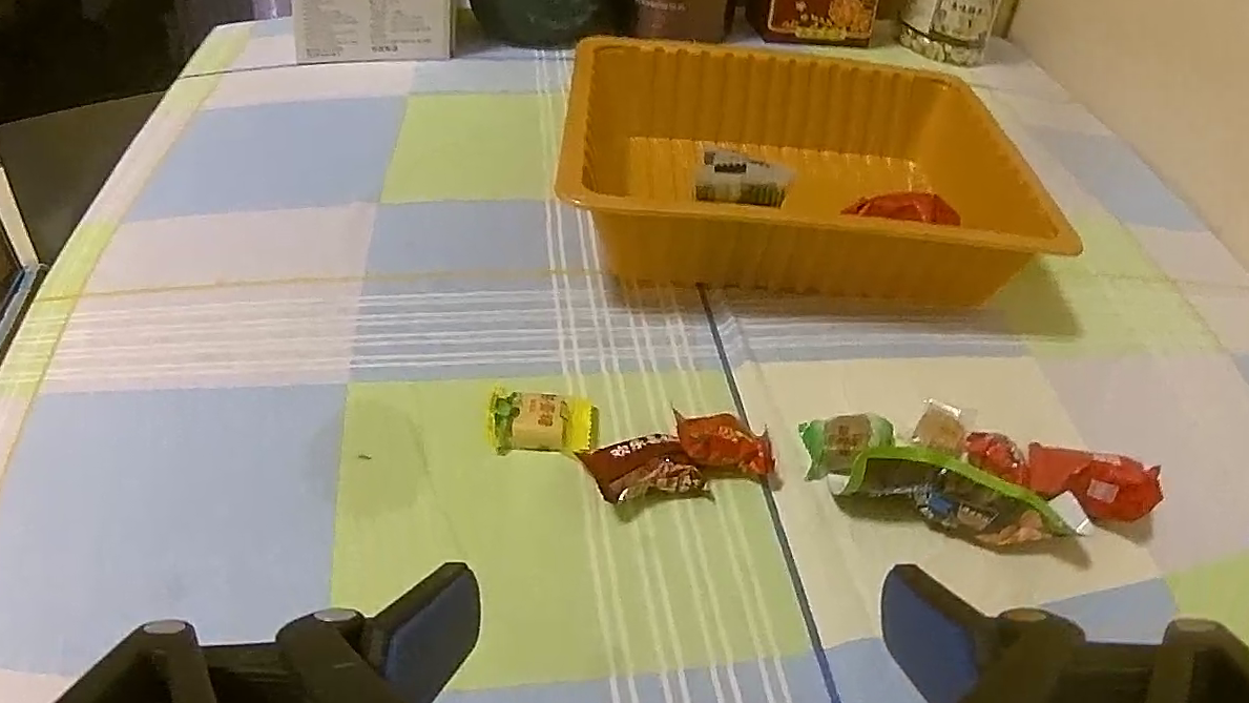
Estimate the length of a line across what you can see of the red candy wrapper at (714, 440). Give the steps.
Real span ≈ 3.9 cm
Endpoints: (677, 433), (771, 451)
Span in pixels = sqrt((771 - 677)^2 + (451 - 433)^2) = 96 px
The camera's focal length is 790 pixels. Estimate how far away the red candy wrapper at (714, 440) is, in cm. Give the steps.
Distance from the camera = focal length * real span / span in pixels = 790 * 3.9 / 96 = 32.1 cm
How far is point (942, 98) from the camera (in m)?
0.509
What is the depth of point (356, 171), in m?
0.455
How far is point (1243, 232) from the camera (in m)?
0.529
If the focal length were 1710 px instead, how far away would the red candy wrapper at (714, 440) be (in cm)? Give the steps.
Distance from the camera = focal length * real span / span in pixels = 1710 * 3.9 / 96 = 69.5 cm
